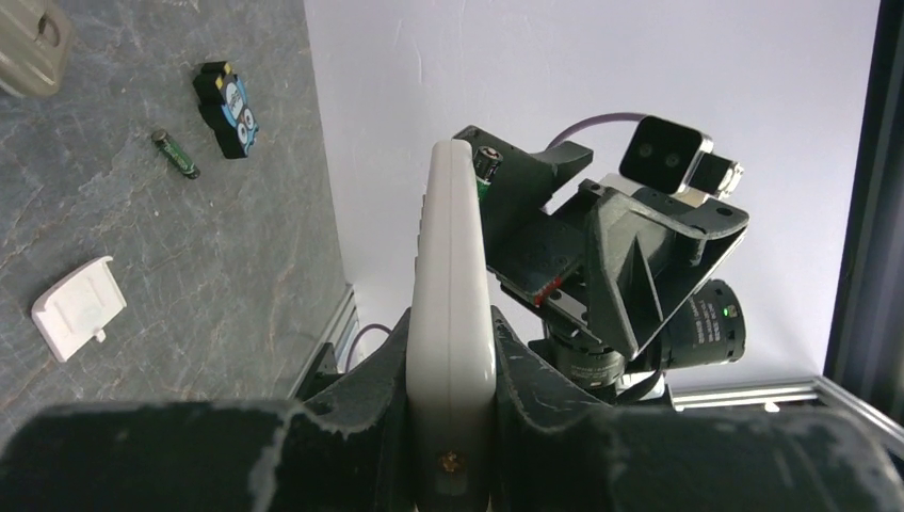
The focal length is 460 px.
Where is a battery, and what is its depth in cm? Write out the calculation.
Location: (164, 143)
Edges: (154, 132), (196, 177)
Apparent size = sqrt((196 - 154)^2 + (177 - 132)^2) = 62 px
Actual size ≈ 4.1 cm
Distance from the camera = focal length * actual size / apparent size = 460 * 4.1 / 62 = 30.4 cm
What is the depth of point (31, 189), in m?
0.21
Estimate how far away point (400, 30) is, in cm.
72.8
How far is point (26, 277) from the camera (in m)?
0.20
